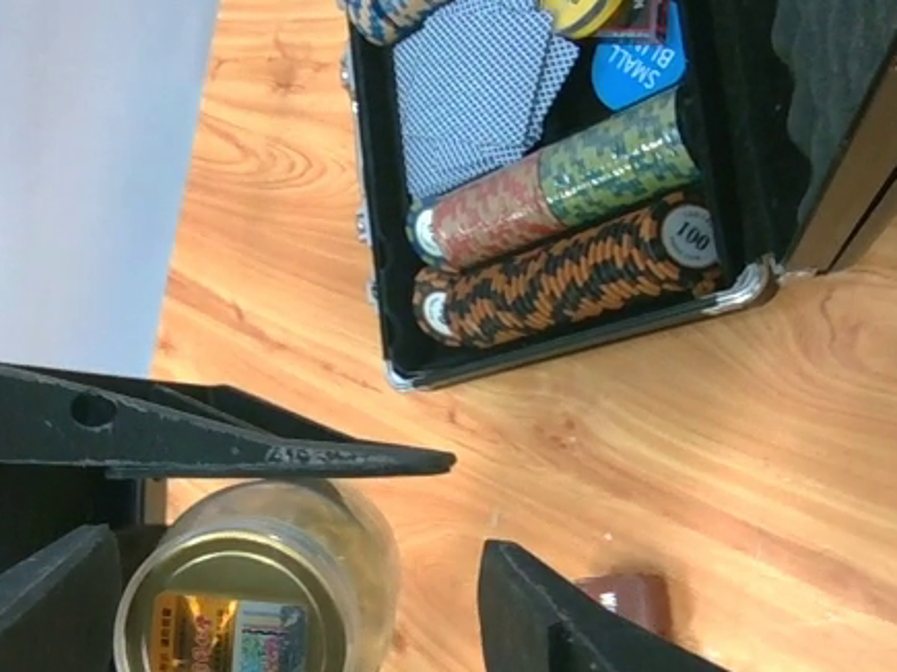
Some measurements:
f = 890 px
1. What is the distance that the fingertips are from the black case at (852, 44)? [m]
0.216
